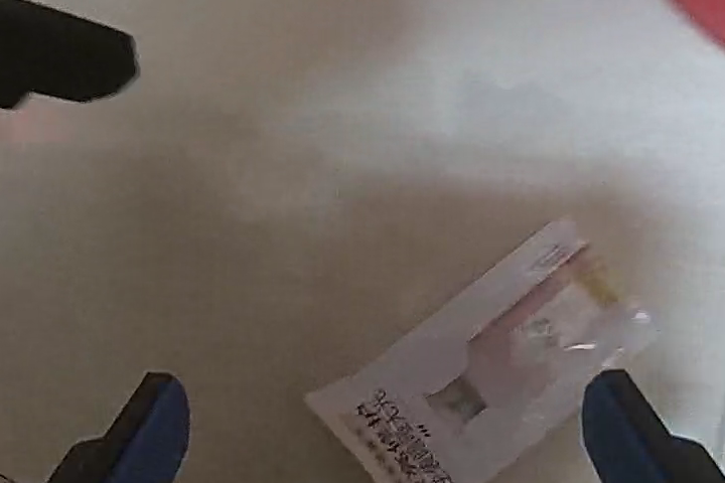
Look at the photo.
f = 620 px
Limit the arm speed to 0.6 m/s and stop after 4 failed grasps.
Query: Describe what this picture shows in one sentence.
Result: A whitish package with dark printed characters and a shiny clear part lies at an angle on a pale surface, with dark gripper fingers at the lower edges.
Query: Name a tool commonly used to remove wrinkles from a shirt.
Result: A clothes iron
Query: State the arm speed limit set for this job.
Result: The arm speed limit is 0.6 m/s.
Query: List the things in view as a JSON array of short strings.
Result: ["whitish package with printed characters", "pale surface", "two dark blue and black gripper fingers", "black object at the top left", "red object at the top right corner"]
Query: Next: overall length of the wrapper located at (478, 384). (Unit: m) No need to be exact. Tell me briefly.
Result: Approximately 0.10 m.
